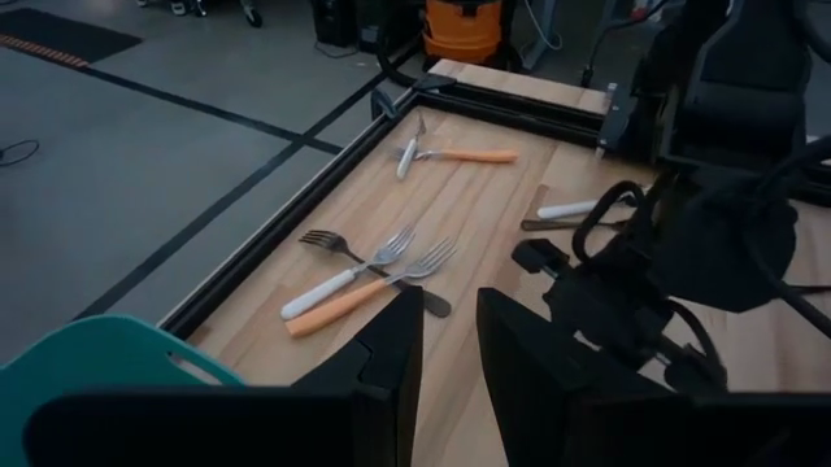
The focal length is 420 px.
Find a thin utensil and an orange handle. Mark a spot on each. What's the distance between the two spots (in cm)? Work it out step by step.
Thin utensil: at (387, 253), depth ≈ 49.2 cm
Orange handle: at (325, 315), depth ≈ 43.1 cm
Offset in the image plane ≈ 8.6 cm
Depth offset = 49.2 - 43.1 = 6.1 cm
Straight-line distance = sqrt(offset in the image plane^2 + depth offset^2) = sqrt(8.6^2 + 6.1^2) = 10.5 cm
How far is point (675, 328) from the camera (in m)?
0.423
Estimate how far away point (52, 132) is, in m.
2.267
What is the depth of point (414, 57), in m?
2.853
